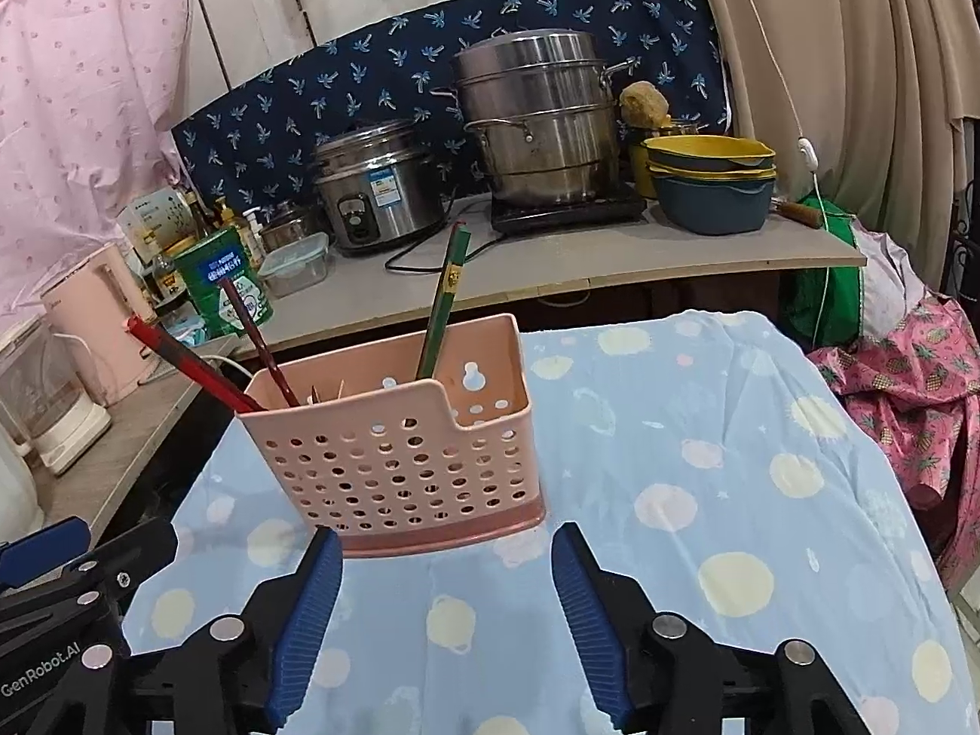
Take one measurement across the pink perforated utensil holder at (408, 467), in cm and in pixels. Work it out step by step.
Actual size ≈ 15.7 cm
Edge pixels: (371, 342), (418, 552)
Apparent size = √((418 − 371)² + (552 − 342)²) = 215 px
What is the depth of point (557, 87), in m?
0.595
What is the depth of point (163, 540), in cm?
14.6
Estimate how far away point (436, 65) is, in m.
0.860
